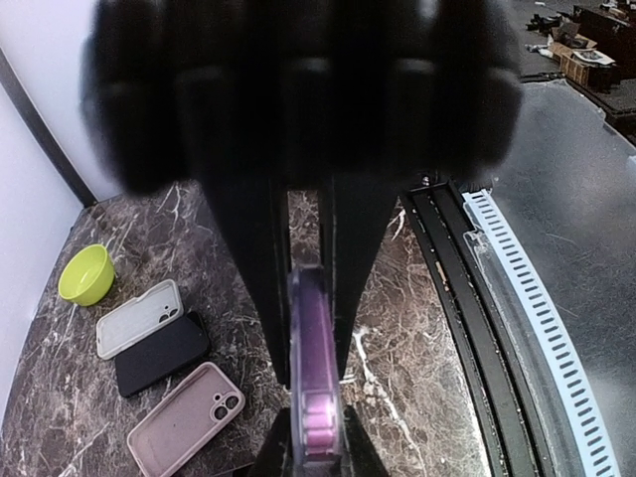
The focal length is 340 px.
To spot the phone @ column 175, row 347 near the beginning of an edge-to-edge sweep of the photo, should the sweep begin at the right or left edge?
left
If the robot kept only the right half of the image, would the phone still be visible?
no
